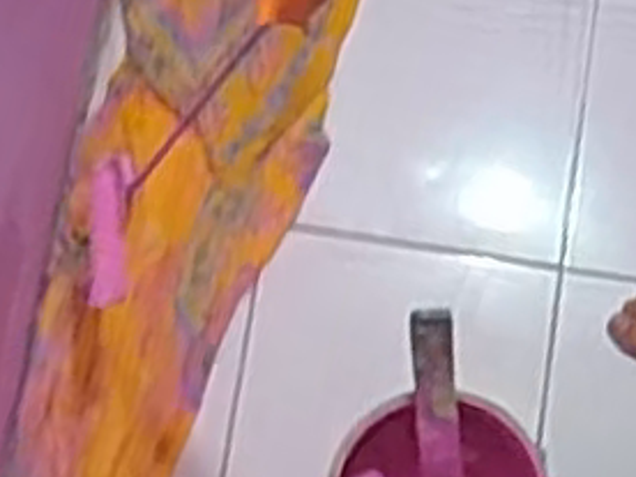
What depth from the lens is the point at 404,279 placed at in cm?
132.9

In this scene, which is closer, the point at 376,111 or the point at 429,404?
the point at 429,404

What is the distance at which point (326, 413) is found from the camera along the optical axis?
4.251ft

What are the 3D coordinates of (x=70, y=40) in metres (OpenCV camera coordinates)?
(-0.253, -0.203, 1.407)

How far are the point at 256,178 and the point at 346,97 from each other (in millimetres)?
127

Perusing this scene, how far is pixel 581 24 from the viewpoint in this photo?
1.422 m

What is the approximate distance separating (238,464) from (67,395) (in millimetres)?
173

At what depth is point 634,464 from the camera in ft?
4.233

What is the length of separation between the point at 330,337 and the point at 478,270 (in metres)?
0.156

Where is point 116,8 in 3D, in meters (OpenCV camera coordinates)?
(-0.205, -0.235, 1.399)

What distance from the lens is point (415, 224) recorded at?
1.360m

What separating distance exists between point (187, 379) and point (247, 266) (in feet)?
0.406

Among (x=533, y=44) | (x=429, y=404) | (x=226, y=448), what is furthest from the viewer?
(x=533, y=44)

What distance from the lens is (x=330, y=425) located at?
129.5 centimetres

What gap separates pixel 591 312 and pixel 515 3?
0.336m

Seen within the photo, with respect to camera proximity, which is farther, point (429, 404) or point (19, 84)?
point (19, 84)

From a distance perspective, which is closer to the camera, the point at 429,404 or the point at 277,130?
the point at 429,404

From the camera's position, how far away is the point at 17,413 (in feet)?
4.280

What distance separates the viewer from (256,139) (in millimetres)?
1344

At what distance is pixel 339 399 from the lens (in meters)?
1.296

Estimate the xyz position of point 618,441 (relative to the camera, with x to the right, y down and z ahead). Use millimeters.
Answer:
(288, 194, 1294)

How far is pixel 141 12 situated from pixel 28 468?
0.463 meters

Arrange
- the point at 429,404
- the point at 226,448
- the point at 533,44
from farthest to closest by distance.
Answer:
the point at 533,44, the point at 226,448, the point at 429,404
